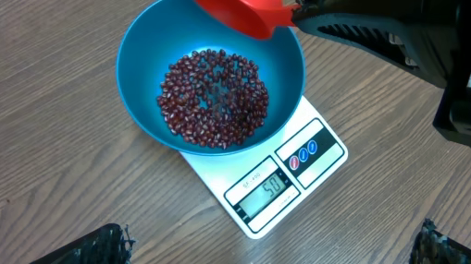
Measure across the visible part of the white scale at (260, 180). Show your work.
True span ≈ 15.2 cm
Opposite edges: (217, 199), (321, 116)
Span in the image = √((321 − 217)² + (199 − 116)²) = 133 px
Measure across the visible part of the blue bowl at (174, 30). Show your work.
True span ≈ 16.3 cm
Opposite edges: (119, 48), (293, 110)
Span in the image = √((293 − 119)² + (110 − 48)²) = 185 px
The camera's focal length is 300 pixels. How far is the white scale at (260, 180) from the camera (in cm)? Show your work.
Depth = focal length × true span / span in the image = 300 × 15.2 / 133 = 34.3 cm
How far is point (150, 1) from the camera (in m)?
0.39
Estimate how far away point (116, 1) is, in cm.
38.8
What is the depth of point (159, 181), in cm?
33.2
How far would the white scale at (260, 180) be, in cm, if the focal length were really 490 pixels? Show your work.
Depth = focal length × true span / span in the image = 490 × 15.2 / 133 = 56.0 cm
